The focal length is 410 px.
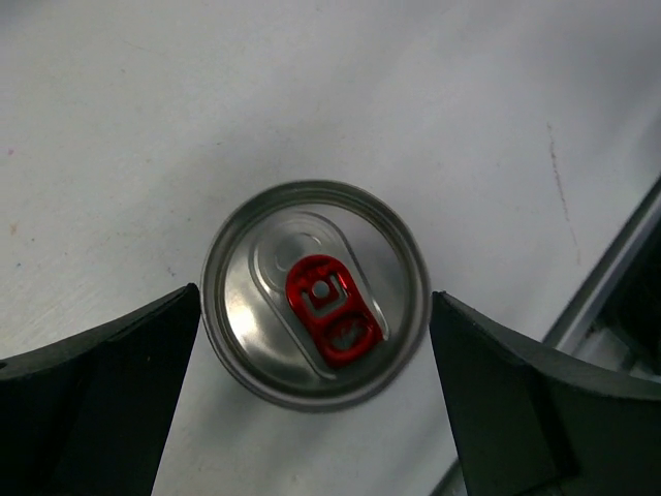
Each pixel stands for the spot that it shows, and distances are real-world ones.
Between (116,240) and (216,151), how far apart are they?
72mm

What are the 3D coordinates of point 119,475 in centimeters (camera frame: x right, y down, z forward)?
(-4.9, 5.3, 9.4)

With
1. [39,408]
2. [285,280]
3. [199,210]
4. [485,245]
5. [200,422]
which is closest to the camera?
[39,408]

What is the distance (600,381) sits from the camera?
0.069 meters

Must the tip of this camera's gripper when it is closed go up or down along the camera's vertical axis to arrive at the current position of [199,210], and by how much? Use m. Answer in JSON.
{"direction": "up", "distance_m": 0.040}

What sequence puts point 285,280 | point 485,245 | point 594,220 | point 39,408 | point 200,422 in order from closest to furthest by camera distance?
point 39,408, point 285,280, point 200,422, point 485,245, point 594,220

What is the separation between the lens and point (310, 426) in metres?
0.209

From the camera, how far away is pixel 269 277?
0.289ft

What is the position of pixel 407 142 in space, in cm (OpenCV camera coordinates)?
(5.0, -6.8, 25.5)

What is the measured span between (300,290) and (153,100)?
192 millimetres

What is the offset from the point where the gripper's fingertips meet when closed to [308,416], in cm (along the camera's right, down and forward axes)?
(-0.5, 6.9, 6.1)

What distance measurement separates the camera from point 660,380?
0.254m

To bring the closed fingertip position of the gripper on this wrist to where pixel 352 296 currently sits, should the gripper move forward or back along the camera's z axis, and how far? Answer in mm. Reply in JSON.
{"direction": "back", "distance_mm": 59}

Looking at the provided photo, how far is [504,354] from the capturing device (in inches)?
3.44

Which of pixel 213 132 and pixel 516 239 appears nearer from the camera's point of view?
pixel 213 132

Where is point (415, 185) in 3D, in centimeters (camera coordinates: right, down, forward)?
(5.4, -4.0, 25.0)

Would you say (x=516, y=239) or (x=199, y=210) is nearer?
(x=199, y=210)

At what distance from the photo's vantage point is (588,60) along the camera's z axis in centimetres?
30.0

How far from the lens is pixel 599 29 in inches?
12.18

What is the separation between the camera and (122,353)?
0.310ft

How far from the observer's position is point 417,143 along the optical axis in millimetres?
256

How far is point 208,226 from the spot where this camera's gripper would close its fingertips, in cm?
9.7

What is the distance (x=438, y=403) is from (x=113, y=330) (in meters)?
0.182

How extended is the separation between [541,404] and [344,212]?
5.5cm

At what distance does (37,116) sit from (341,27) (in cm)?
18.7

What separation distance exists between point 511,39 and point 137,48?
253mm

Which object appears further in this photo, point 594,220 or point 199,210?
point 594,220
